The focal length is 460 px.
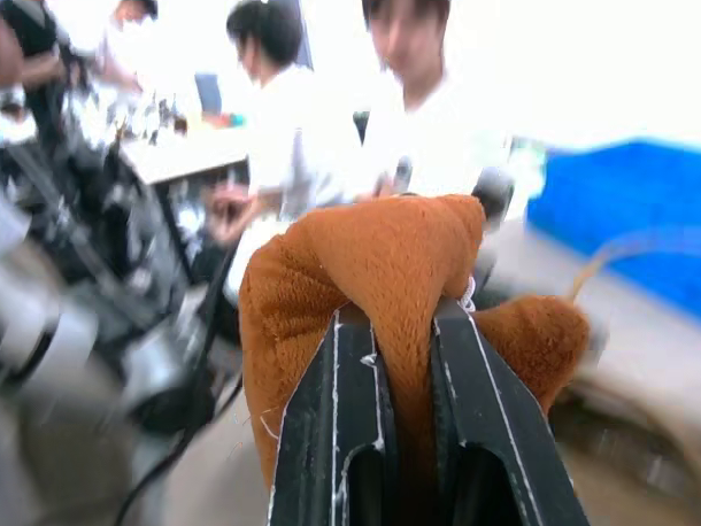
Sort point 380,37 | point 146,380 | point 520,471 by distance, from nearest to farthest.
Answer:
point 520,471, point 146,380, point 380,37

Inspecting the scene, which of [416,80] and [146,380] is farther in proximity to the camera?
[416,80]

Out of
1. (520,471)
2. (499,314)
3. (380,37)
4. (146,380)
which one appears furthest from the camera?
(380,37)

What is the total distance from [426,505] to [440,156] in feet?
2.978

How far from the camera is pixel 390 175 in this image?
1.046 metres

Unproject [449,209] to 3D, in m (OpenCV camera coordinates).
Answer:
(0.022, -0.012, 0.101)

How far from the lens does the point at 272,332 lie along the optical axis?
0.349 ft

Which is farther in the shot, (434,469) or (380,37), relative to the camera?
(380,37)

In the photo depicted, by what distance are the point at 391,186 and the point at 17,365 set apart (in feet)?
2.889

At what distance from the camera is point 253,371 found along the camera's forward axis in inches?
4.33

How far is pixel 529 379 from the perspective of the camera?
0.088 metres

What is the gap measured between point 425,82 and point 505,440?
3.123ft

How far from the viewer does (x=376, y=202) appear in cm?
10.3

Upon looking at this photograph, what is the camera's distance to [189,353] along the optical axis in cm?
33.7

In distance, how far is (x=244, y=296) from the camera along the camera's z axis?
0.114 metres

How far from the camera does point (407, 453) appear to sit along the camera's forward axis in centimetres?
6.7

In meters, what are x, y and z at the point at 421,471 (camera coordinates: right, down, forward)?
(0.010, 0.031, 0.066)

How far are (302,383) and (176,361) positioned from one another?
296 mm

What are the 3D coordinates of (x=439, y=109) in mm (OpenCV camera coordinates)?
(185, -318, 935)

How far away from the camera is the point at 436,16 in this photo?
2.821 ft

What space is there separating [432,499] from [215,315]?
0.308 meters

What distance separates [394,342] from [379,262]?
1.9 centimetres

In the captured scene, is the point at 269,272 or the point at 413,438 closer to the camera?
the point at 413,438
